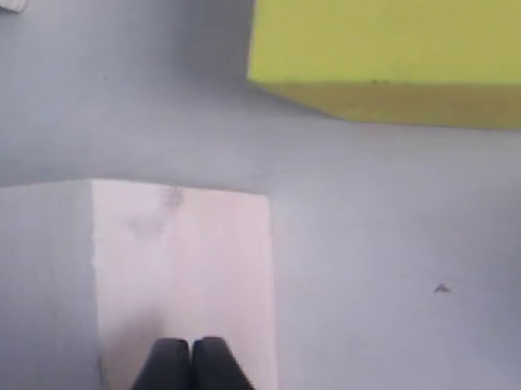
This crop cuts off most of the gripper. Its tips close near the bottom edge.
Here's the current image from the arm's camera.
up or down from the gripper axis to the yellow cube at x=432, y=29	up
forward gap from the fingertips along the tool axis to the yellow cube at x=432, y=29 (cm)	1.0
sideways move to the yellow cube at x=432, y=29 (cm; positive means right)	+4.1
